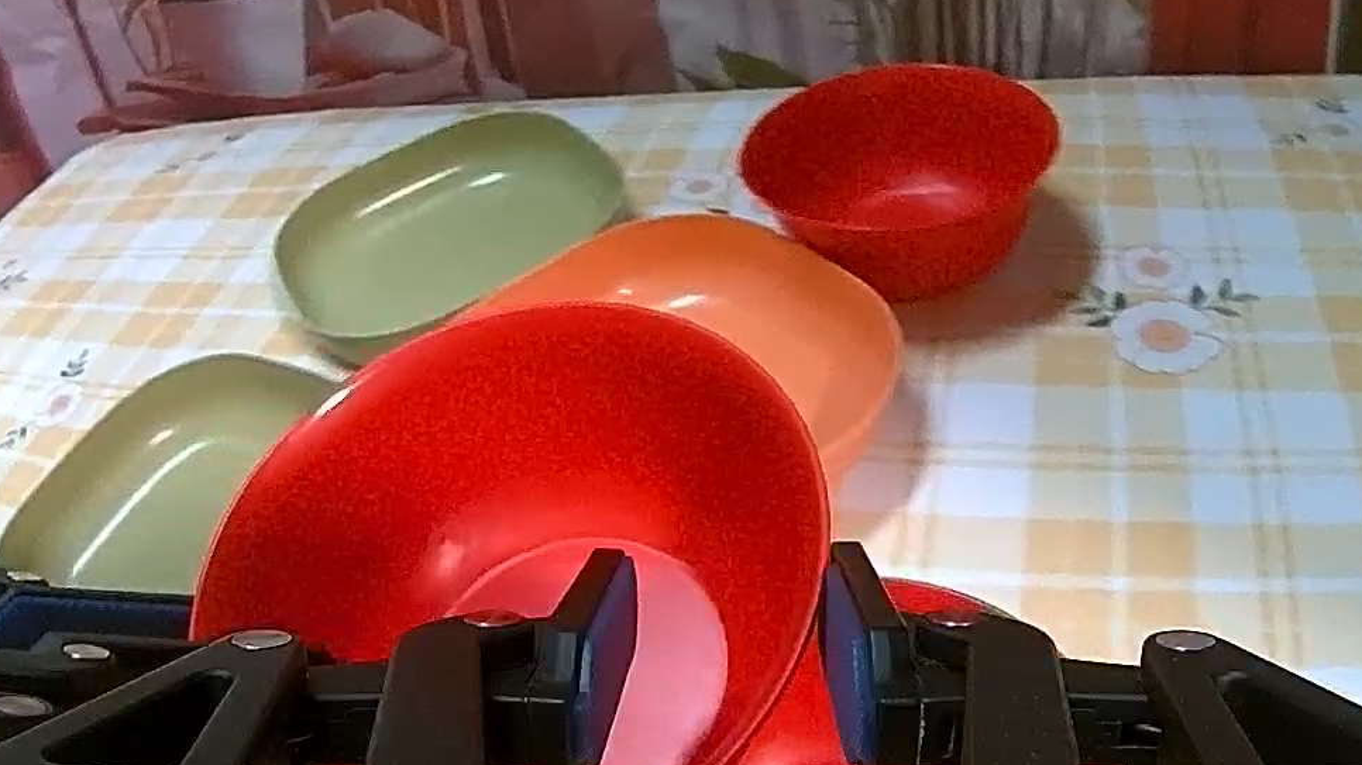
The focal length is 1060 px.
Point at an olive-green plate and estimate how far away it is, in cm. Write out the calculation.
Position in the image: (416, 233)
Edges: (291, 303), (587, 137)
Size in the image = sqrt((587 - 291)^2 + (303 - 137)^2) = 339 px
Real size ≈ 15.1 cm
Distance from the camera = focal length * real size / size in the image = 1060 * 15.1 / 339 = 47.2 cm
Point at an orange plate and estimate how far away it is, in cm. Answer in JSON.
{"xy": [745, 283], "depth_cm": 38.1}
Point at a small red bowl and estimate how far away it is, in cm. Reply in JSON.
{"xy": [910, 175], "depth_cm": 42.7}
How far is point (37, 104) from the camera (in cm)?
82.7
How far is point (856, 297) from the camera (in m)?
0.344
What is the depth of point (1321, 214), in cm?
37.8
